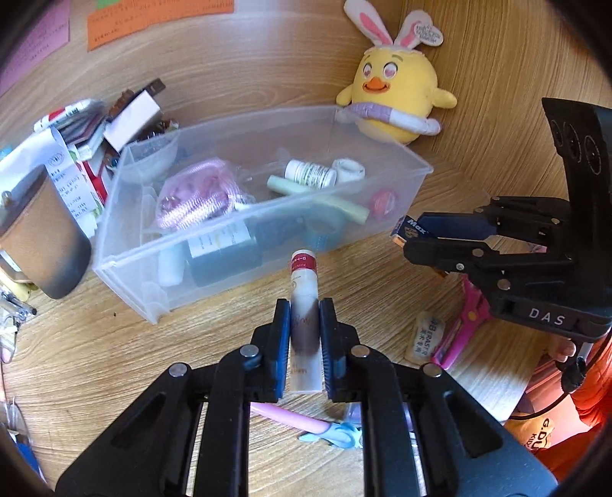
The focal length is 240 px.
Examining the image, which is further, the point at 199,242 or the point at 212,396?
the point at 199,242

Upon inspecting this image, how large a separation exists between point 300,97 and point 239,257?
0.335 meters

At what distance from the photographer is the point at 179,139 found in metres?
0.203

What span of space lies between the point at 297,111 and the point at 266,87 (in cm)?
12.8

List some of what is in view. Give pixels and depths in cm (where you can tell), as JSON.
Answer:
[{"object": "worktop", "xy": [95, 344]}, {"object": "slim white tube", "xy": [303, 283], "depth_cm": 12.7}, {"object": "clear plastic bin", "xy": [130, 268]}, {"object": "pink pen", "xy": [290, 419], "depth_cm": 11.2}, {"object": "eraser", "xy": [426, 337], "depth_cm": 14.7}]

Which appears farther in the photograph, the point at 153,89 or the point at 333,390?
the point at 153,89

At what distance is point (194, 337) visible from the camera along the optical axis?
0.148m

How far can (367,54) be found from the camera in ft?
0.913

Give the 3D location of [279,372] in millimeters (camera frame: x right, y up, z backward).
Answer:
(-9, -43, -73)

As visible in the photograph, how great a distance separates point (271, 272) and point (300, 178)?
0.106m

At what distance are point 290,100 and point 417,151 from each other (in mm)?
238

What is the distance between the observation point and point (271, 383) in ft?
0.224

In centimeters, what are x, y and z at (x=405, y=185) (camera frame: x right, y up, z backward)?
(8.2, 5.1, -17.7)

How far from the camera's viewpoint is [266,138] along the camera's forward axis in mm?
255

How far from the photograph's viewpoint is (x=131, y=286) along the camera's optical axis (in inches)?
4.40

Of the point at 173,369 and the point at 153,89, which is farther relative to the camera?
the point at 153,89

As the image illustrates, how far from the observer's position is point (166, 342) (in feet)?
0.464

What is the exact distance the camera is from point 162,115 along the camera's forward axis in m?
0.243
